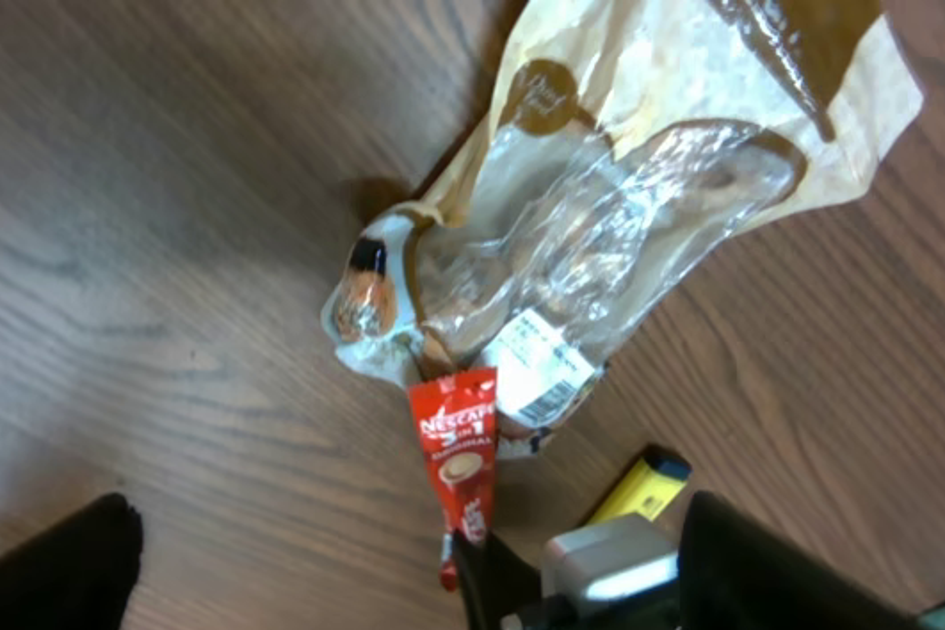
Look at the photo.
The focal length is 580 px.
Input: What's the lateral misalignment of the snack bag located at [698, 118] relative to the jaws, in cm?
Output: About 9.6 cm right.
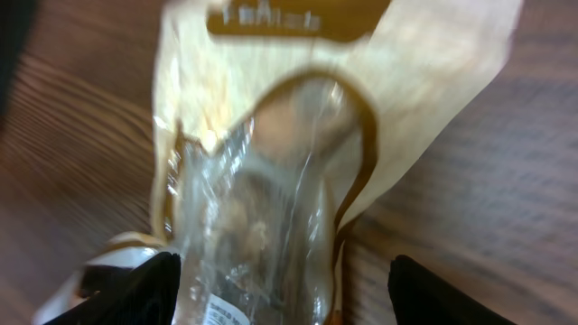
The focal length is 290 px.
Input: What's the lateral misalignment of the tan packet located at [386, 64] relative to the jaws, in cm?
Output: About 3.3 cm right.
